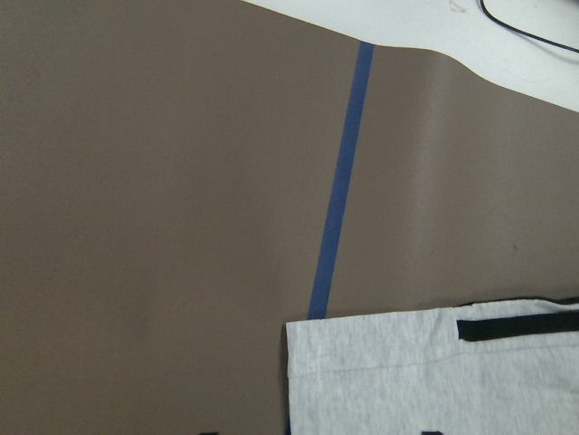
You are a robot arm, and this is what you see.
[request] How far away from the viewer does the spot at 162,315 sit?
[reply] 221 millimeters
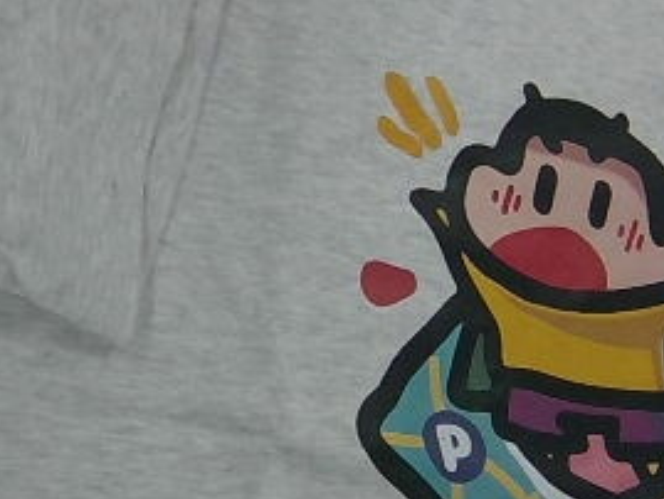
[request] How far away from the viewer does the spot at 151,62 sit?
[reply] 365 millimeters
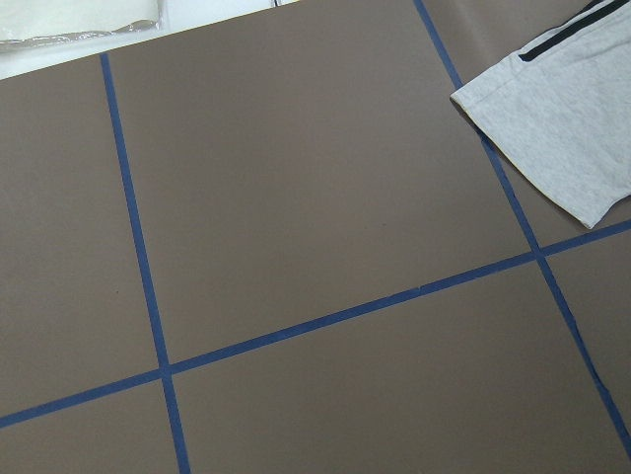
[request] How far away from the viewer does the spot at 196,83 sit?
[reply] 557 millimeters
